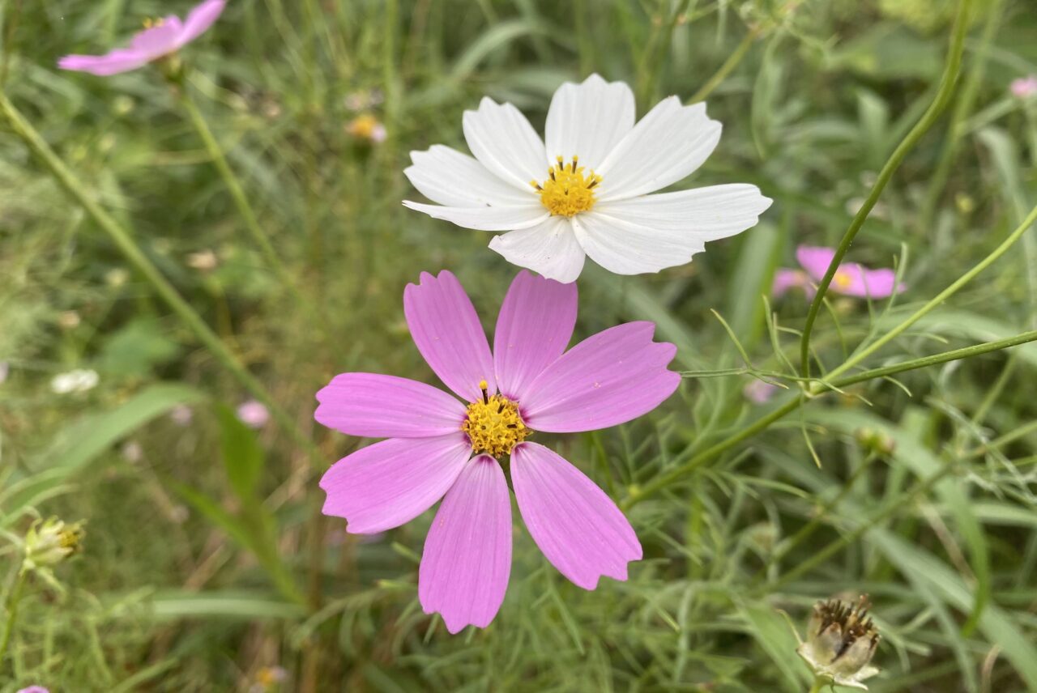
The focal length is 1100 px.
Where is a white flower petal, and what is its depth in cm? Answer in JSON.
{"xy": [693, 210], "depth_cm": 22.1}
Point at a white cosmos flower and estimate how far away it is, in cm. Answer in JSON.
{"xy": [587, 184], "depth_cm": 23.6}
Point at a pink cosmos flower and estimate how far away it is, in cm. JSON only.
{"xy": [492, 432], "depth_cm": 20.9}
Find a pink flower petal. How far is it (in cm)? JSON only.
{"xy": [467, 548], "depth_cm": 19.9}
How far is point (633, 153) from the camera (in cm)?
23.7
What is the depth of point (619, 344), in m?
0.205
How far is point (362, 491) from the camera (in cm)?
19.7
